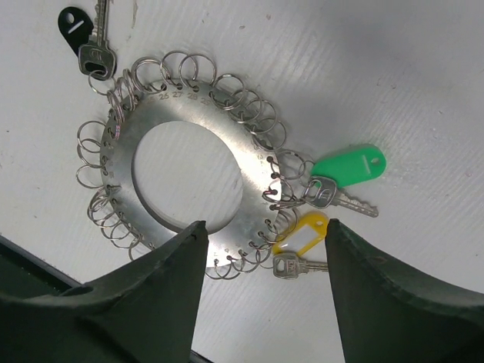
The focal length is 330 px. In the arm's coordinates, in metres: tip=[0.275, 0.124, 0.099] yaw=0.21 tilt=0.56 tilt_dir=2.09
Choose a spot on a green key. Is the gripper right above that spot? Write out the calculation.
Green key: at (358, 165)
Where the gripper would land: (290, 172)
Error right in the picture ≈ 0.044 m
Error up in the picture ≈ 0.008 m
Picture right, in the arm's axes = (cos(yaw), sin(yaw)) = (cos(0.21), sin(0.21)) = (0.978, 0.208)
Picture up, in the arm's axes = (-sin(yaw), cos(yaw)) = (-0.208, 0.978)
Move = error right × picture right + error up × picture up = 0.044 × (0.978, 0.208) + 0.008 × (-0.208, 0.978) = (0.041, 0.017) m
New position = tip + move = (0.275, 0.124) + (0.041, 0.017) = (0.316, 0.141) m
Distance to move = √(0.041² + 0.017²) = 0.044 m
Lined up (within 0.02 m)? 0.044 ≥ 0.02, so no
